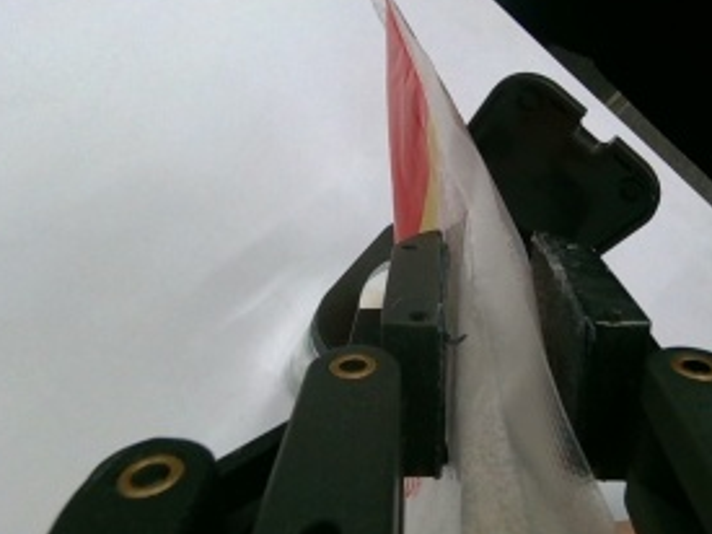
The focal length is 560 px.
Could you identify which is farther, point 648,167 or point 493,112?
point 493,112

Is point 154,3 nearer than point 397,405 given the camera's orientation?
No

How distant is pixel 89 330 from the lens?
0.270 m

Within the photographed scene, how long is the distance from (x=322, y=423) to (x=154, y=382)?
22.2cm

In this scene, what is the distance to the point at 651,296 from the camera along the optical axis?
364mm

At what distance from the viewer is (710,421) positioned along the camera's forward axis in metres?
0.060

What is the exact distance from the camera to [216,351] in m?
0.280

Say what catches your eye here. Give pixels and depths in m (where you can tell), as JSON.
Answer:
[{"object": "lid", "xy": [557, 156], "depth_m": 0.194}, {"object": "bag", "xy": [490, 454]}]

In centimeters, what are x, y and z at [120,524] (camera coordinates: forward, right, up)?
(5.7, -2.2, -2.5)

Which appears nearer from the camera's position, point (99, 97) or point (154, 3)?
point (99, 97)

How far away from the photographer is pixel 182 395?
26.9cm

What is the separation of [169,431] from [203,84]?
7.67 inches

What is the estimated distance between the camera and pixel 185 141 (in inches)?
12.65

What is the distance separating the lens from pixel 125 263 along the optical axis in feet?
0.940

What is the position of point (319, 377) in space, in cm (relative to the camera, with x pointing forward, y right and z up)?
(7.5, -0.4, -1.4)

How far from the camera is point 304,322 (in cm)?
29.7

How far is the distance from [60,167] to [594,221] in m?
0.254

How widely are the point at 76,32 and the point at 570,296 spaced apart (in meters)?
0.335
